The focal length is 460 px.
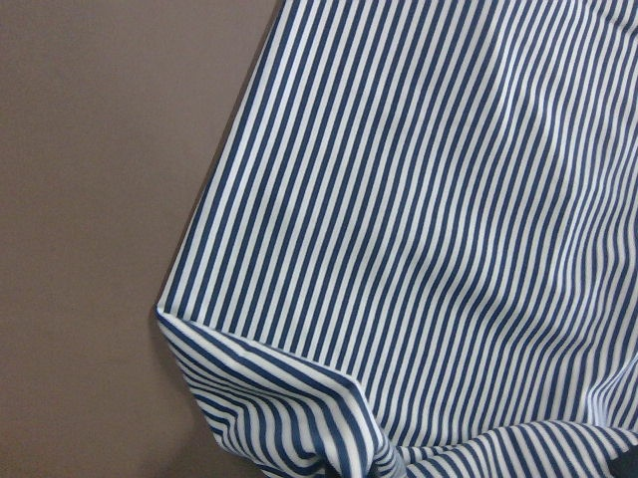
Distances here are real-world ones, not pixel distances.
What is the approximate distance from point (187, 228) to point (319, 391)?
0.312 ft

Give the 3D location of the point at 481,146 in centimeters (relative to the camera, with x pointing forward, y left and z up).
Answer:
(25.2, -8.8, 5.2)

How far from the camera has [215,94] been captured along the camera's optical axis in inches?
8.45

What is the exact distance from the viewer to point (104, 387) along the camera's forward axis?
0.210 metres

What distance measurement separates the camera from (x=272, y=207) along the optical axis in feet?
0.732

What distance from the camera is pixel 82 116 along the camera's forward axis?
0.203 meters

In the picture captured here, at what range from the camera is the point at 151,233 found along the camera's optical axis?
0.693ft

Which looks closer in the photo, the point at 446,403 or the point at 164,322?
the point at 164,322

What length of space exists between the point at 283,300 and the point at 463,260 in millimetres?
101

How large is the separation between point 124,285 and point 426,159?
0.161m

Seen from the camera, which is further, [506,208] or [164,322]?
[506,208]

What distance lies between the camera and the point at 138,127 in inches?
8.20

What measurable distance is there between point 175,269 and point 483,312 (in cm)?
16.9

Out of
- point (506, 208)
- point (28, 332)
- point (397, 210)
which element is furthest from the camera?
point (506, 208)

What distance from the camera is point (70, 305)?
0.205 meters

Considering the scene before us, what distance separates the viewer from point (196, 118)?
0.699ft

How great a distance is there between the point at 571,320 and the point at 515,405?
0.200 feet

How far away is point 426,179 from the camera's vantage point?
244mm

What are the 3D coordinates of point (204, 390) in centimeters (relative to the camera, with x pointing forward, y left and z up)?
(21.5, 5.3, -6.9)

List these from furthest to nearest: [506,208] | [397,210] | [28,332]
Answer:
1. [506,208]
2. [397,210]
3. [28,332]

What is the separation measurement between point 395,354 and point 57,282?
0.167 metres

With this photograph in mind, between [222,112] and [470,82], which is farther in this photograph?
[470,82]

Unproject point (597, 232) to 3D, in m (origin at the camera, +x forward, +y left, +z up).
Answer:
(0.279, -0.168, 0.006)
